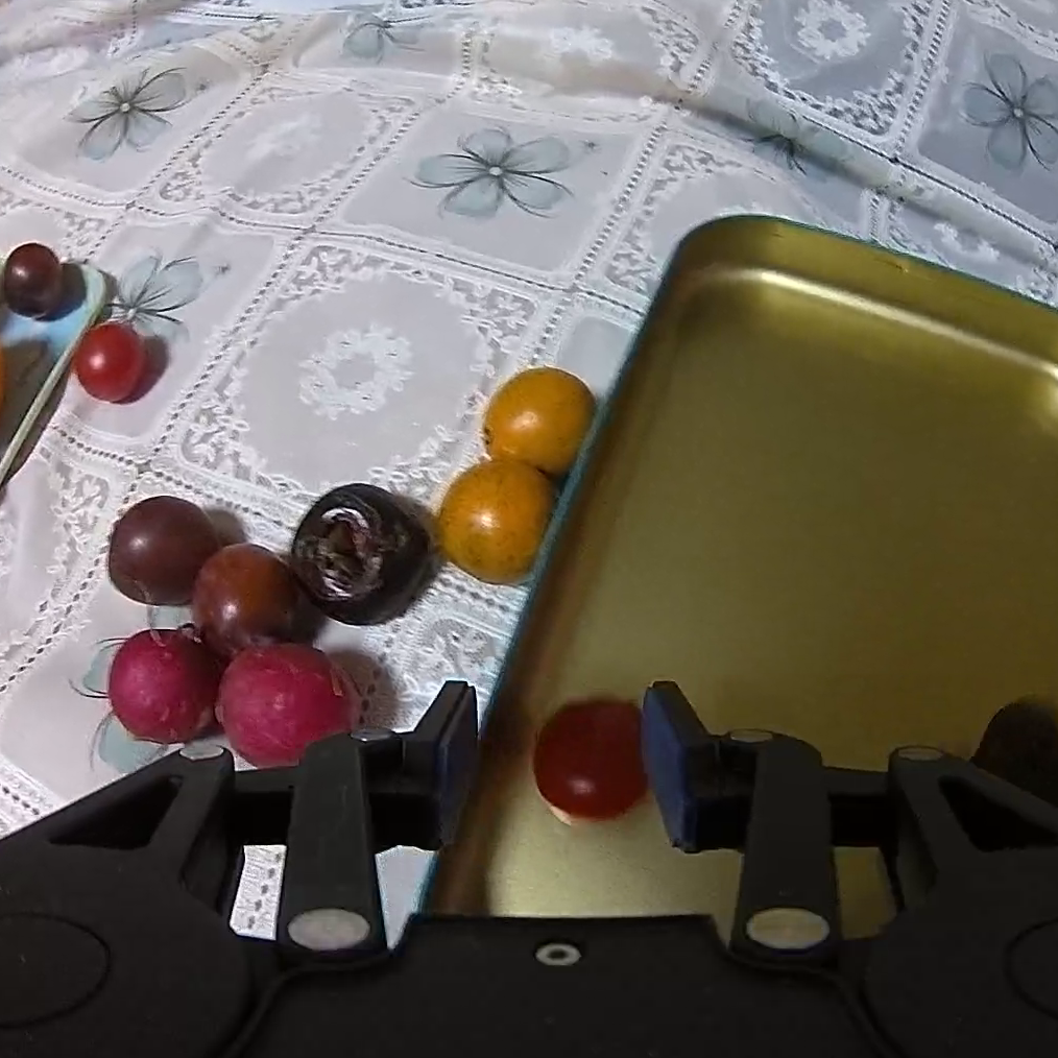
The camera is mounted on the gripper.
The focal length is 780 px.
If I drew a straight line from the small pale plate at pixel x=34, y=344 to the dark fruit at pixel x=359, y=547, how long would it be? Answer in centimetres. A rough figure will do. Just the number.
24
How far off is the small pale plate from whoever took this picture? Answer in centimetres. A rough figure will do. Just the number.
31
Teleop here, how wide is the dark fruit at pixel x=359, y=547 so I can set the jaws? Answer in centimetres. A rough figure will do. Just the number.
4
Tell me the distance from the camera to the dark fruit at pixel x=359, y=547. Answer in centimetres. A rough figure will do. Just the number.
23
